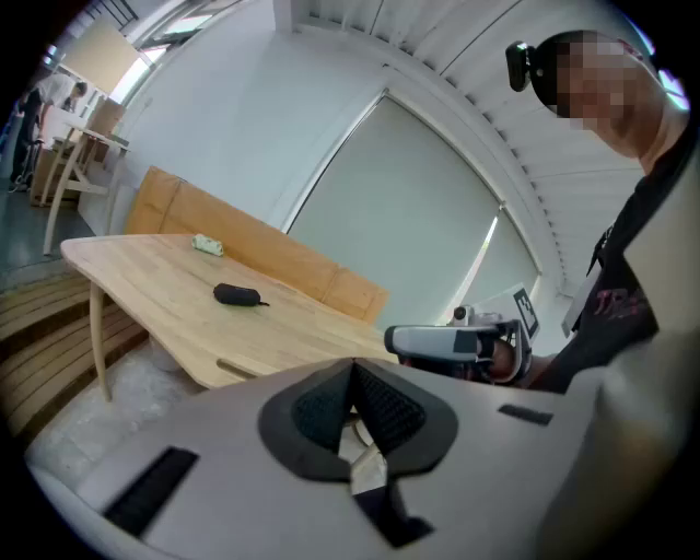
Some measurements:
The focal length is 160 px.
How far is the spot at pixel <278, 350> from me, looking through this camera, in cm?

That's 41 cm.

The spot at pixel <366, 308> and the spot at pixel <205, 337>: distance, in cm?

It's about 93 cm.

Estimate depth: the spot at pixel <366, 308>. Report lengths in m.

Its depth is about 1.10 m.

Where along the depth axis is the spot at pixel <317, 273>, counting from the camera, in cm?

Roughly 99 cm from the viewpoint.

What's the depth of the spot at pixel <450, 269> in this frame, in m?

Estimated at 1.41 m.

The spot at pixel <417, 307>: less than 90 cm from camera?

no

